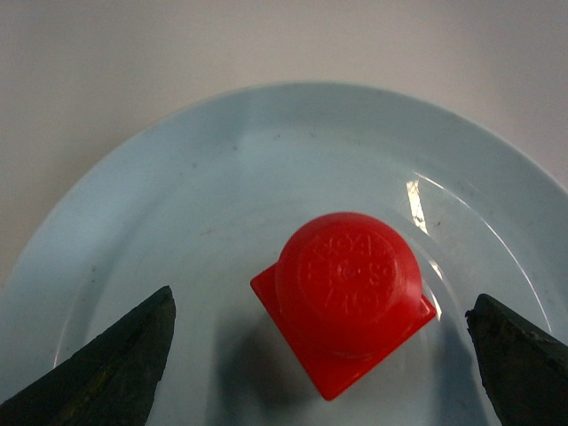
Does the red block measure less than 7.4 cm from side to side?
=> yep
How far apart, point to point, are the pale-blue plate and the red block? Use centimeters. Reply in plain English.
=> Approximately 8.2 cm.
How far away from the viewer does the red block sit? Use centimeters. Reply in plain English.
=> Somewhere near 7.3 cm.
